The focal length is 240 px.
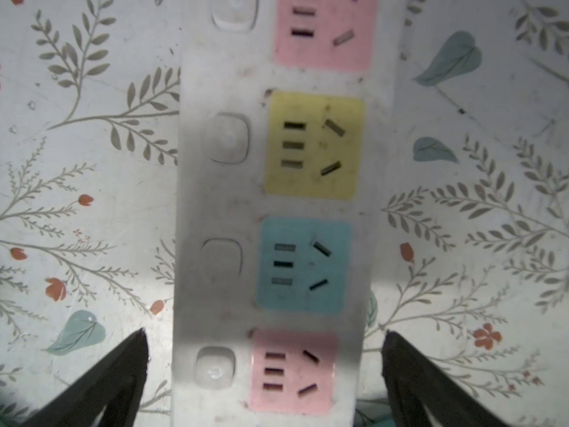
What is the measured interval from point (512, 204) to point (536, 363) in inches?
3.33

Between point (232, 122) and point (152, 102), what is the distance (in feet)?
0.18

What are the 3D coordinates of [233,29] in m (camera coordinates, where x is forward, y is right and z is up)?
(0.079, -0.018, 0.059)

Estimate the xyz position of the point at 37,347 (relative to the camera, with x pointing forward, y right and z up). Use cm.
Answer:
(11.8, -13.2, -6.7)

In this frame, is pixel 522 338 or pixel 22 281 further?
pixel 522 338

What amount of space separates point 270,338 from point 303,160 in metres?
0.07

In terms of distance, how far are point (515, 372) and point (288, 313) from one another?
0.14m

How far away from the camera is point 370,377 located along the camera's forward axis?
13.7cm

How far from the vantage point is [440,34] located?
115 millimetres

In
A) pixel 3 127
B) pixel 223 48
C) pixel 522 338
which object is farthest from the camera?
pixel 522 338

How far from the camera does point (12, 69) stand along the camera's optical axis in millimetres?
100

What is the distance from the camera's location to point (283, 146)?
0.282ft

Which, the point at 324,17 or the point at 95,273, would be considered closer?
the point at 324,17

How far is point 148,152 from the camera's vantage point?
0.360ft

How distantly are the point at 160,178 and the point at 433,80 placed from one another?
13.7cm

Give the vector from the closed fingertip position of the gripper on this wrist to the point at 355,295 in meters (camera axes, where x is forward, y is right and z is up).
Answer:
(0.002, 0.036, 0.019)

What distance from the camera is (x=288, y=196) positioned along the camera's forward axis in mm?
88

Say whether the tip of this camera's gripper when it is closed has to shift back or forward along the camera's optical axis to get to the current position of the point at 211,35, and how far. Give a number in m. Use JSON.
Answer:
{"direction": "back", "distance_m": 0.017}

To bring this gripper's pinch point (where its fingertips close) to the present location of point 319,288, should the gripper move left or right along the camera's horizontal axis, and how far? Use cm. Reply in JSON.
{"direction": "right", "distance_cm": 2.2}

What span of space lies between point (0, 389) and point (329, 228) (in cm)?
19.3

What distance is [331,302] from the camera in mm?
96

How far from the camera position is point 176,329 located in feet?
0.30

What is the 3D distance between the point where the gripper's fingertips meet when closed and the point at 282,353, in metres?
0.009

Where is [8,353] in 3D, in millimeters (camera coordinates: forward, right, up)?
(118, -148, -70)

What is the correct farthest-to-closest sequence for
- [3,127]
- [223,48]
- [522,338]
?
1. [522,338]
2. [3,127]
3. [223,48]

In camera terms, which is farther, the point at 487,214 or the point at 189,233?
the point at 487,214

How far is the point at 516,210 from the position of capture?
131 millimetres
